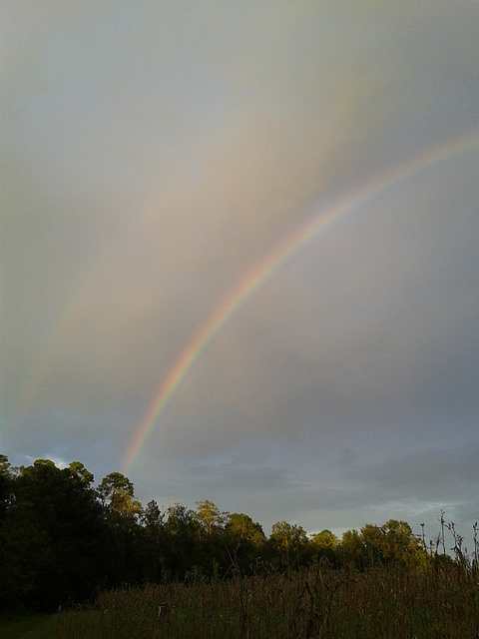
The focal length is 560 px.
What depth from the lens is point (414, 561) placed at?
859 cm

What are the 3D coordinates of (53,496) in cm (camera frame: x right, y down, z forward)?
(-1184, 1127, 3588)

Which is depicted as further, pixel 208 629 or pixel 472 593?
pixel 208 629

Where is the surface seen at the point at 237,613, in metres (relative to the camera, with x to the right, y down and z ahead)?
(-0.04, 4.48, 8.60)

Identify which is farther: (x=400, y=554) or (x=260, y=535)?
(x=260, y=535)

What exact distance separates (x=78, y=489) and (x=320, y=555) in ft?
118

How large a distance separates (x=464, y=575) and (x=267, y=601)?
9.31 feet

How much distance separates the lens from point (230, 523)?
61219 mm

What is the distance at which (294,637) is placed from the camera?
623cm

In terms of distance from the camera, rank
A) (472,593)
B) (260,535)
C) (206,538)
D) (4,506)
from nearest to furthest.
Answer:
1. (472,593)
2. (4,506)
3. (206,538)
4. (260,535)

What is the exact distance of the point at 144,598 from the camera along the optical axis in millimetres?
13539

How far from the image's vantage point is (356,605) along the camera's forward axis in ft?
23.0

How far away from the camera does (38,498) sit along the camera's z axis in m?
34.6

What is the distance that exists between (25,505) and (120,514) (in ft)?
46.4

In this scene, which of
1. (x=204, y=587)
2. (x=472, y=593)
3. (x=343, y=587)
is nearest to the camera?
(x=472, y=593)

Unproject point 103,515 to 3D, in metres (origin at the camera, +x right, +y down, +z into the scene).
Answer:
(-10.11, 14.56, 41.84)

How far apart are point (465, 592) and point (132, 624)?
7.91 m

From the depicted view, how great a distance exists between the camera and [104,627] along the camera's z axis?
533 inches

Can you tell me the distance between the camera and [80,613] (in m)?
19.5

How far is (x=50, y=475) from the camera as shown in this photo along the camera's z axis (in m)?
37.5

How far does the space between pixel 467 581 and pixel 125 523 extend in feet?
129

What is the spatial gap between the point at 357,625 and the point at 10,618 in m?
29.3

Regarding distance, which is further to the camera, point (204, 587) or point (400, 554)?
point (204, 587)
